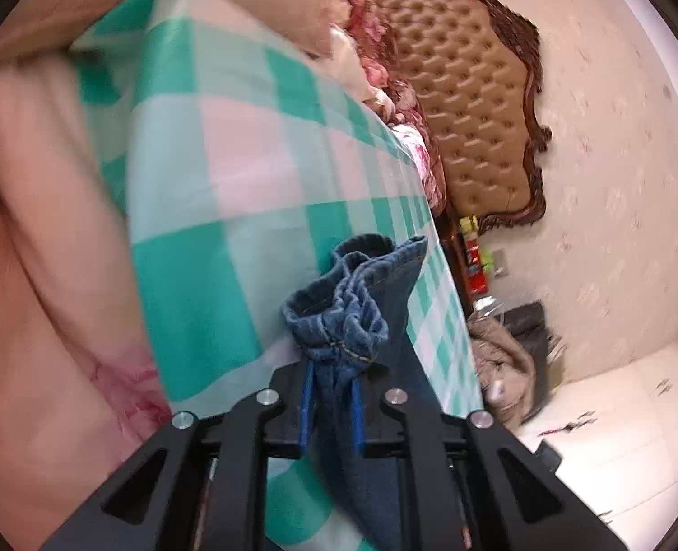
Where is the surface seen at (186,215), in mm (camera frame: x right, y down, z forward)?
(-61, -24, 98)

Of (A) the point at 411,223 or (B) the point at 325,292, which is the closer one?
(B) the point at 325,292

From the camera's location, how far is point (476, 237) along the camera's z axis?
4.580 ft

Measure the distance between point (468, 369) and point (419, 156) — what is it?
571mm

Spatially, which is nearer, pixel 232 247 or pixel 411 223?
pixel 232 247

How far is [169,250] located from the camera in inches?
3.57

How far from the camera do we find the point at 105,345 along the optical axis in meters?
0.103

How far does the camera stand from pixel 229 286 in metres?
0.111

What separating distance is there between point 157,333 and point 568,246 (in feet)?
6.290

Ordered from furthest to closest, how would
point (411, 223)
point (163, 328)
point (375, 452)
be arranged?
point (411, 223)
point (163, 328)
point (375, 452)

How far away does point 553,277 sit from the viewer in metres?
1.377

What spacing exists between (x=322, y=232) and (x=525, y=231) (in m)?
1.671

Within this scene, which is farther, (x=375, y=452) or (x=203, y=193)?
(x=203, y=193)

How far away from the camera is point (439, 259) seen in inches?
23.55

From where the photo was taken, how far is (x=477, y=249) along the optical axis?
137.0 cm

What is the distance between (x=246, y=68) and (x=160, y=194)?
97 mm

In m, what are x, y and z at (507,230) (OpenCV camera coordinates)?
(1.009, -0.270, 1.431)

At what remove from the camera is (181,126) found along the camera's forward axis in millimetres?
93

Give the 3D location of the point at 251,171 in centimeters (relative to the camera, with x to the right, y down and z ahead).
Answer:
(-4.3, -5.1, 12.6)

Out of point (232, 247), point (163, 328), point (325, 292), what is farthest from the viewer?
point (325, 292)

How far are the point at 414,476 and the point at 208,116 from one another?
15.3 cm

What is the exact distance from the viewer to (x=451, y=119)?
1291 mm

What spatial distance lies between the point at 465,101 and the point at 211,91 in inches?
63.71
